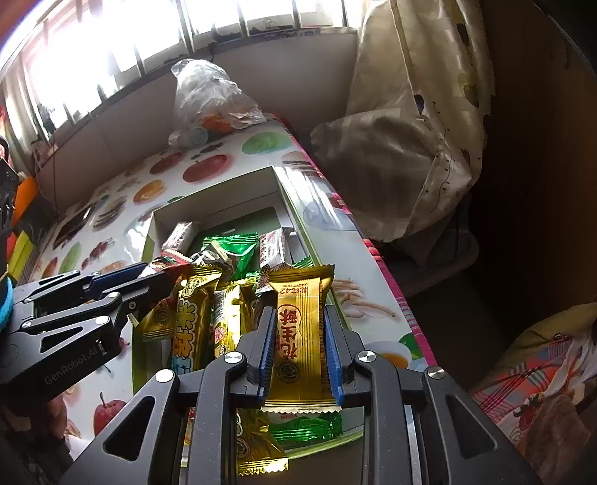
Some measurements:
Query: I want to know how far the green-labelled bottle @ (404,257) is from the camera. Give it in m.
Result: I can't tell, because I don't see any green-labelled bottle.
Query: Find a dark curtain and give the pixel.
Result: I can't answer that: there isn't a dark curtain in the photo.
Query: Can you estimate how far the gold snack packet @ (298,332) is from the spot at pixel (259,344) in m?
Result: 0.024 m
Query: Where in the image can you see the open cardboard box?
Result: (160,215)
